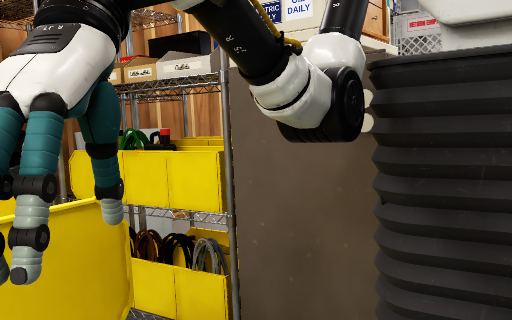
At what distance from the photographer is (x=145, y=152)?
5.365 feet

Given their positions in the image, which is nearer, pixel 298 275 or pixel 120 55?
pixel 298 275

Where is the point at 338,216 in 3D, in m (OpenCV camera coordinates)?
(0.214, 0.147, 1.166)

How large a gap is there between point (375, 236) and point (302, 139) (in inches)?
7.81

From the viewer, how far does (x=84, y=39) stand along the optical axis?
288 mm

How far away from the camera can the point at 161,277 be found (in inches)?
65.69

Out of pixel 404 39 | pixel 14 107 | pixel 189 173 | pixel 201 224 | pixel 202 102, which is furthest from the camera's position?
pixel 202 102

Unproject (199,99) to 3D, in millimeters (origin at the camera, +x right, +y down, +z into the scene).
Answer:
(-520, -557, 4130)

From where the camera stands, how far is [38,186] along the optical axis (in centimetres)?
22.6

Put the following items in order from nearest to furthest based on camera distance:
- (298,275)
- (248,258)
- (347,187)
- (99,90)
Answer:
(99,90) < (347,187) < (298,275) < (248,258)

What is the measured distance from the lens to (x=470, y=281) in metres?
0.558

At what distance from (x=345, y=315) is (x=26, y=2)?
2.025m

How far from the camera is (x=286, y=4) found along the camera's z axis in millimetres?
1185

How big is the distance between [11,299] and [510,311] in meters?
0.572

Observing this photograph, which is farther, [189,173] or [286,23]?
[189,173]

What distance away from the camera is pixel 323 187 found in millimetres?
1181

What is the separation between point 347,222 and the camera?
115.4 centimetres

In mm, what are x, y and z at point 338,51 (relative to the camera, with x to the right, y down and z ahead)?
(105, -139, 573)

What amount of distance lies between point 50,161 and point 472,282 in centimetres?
51.8

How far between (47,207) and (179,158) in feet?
4.363

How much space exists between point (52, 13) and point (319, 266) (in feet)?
3.403

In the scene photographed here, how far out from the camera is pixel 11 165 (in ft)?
0.920

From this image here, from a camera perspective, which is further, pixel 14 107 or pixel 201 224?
pixel 201 224
